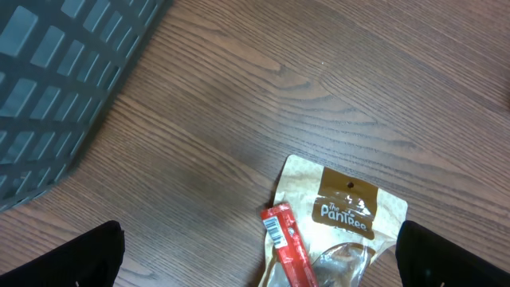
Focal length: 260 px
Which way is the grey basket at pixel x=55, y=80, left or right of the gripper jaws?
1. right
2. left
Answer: 2.
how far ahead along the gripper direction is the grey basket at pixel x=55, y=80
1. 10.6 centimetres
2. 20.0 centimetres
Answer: 1.
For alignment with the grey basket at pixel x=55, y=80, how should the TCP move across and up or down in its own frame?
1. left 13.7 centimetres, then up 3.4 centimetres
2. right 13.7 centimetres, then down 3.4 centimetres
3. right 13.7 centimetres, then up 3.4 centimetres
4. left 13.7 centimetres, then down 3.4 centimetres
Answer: 1.
